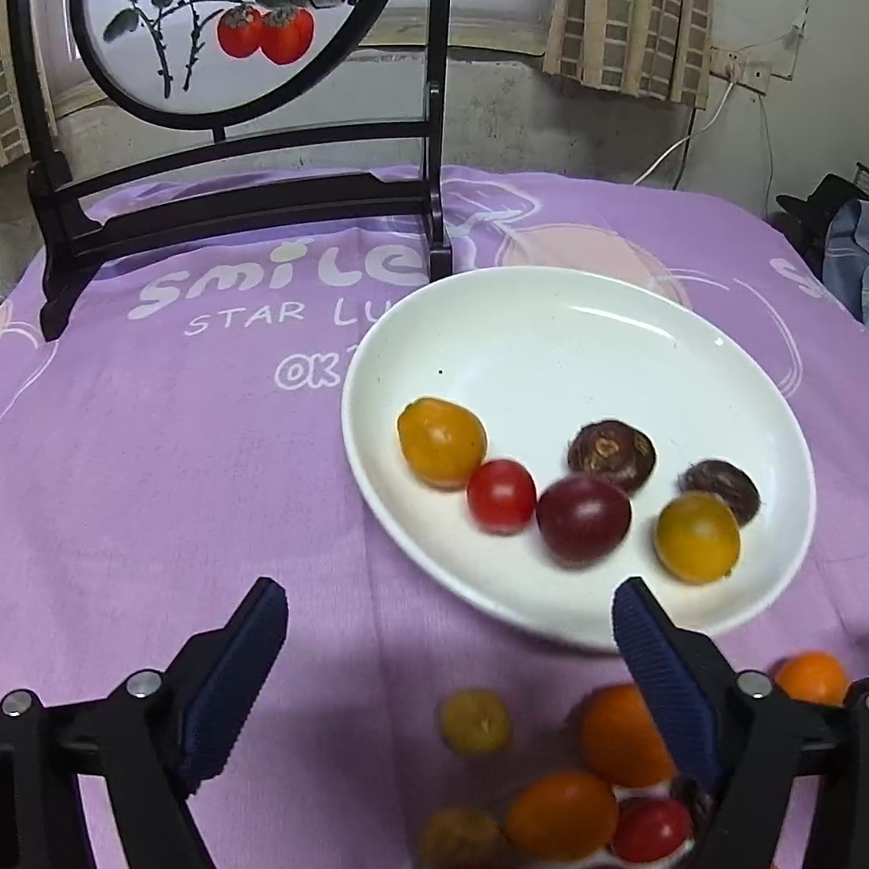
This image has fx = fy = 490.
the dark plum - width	3.8 centimetres
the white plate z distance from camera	31.4 centimetres
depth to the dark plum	18.8 centimetres
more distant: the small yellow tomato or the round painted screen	the round painted screen
